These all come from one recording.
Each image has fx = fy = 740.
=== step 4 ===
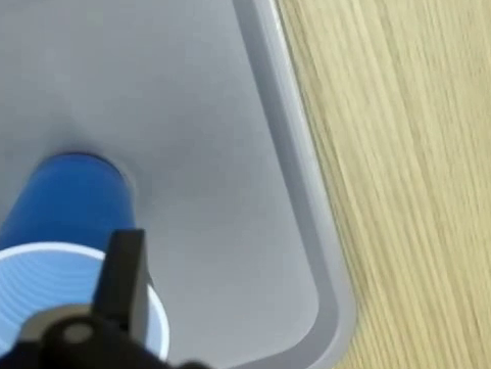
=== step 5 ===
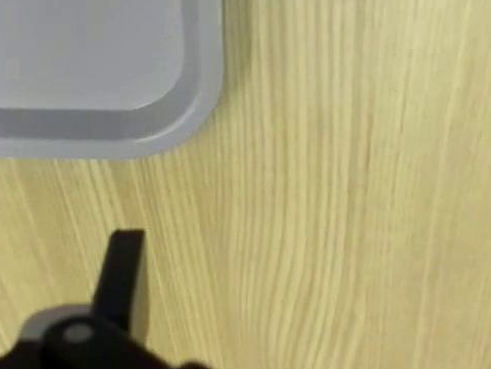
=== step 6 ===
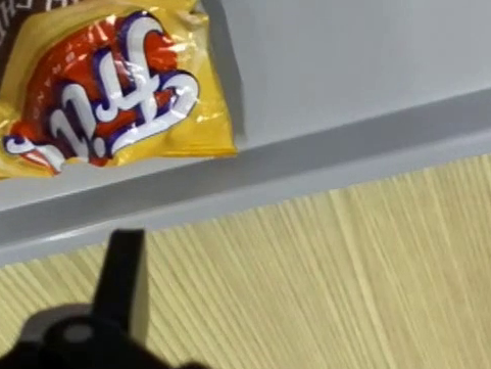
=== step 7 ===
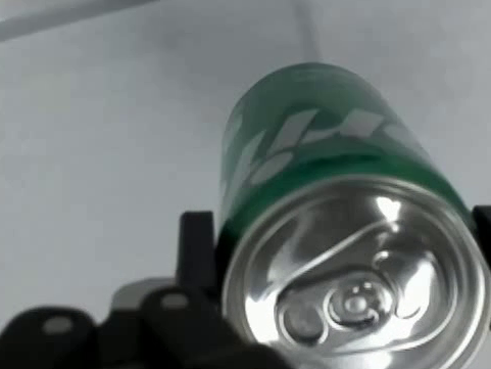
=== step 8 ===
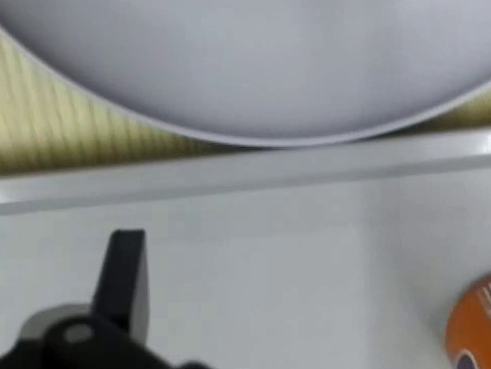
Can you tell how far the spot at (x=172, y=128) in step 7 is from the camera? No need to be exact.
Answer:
300 millimeters
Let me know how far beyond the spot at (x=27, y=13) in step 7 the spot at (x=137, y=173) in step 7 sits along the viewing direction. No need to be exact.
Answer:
47 millimeters
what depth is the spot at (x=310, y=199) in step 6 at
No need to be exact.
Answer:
338 millimeters
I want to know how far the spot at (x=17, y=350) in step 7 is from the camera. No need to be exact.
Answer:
108 millimeters
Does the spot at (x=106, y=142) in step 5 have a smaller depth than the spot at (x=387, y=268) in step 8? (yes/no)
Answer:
no
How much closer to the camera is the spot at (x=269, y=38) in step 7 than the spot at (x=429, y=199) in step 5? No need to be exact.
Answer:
124 millimeters
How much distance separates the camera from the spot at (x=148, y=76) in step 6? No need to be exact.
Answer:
271 millimeters
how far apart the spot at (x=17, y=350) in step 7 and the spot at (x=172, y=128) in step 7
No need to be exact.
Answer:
198 millimeters
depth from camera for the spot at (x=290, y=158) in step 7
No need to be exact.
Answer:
155 millimeters
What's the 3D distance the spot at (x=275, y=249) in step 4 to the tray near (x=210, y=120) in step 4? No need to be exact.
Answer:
90 millimeters
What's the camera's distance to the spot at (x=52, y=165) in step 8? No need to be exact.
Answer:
286 millimeters
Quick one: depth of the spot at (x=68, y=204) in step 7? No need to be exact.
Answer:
317 millimeters
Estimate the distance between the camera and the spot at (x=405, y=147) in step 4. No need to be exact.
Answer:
419 millimeters
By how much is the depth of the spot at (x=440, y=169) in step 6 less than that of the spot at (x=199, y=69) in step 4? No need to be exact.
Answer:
54 millimeters
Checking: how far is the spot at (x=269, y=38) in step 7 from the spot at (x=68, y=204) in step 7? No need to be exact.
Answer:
112 millimeters
